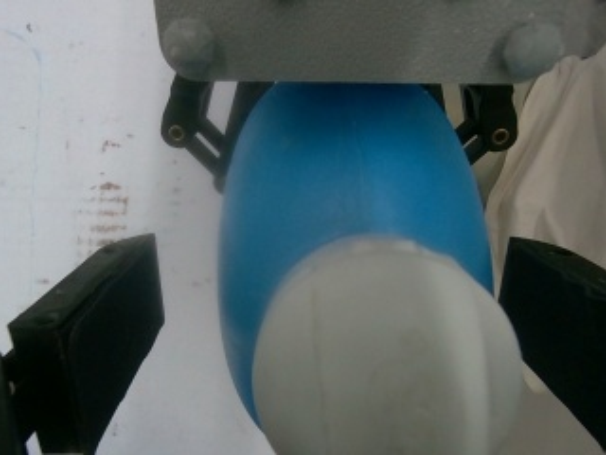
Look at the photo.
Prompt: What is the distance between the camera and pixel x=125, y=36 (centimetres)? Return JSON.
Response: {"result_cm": 32.6}

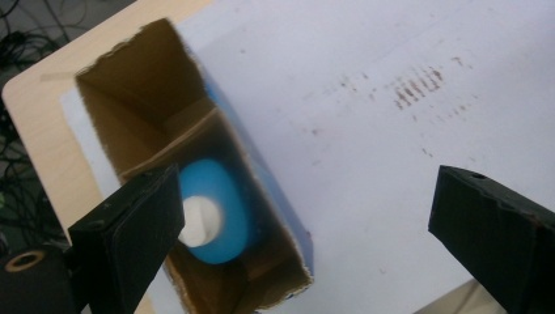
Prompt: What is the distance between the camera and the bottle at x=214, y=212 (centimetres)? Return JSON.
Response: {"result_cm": 18.8}

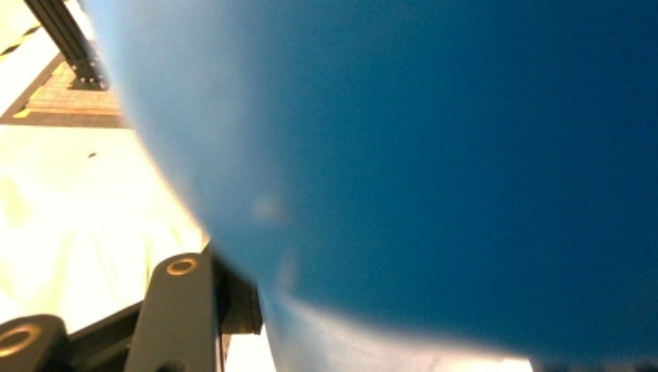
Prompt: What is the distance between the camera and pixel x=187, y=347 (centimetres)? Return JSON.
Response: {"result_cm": 5.5}

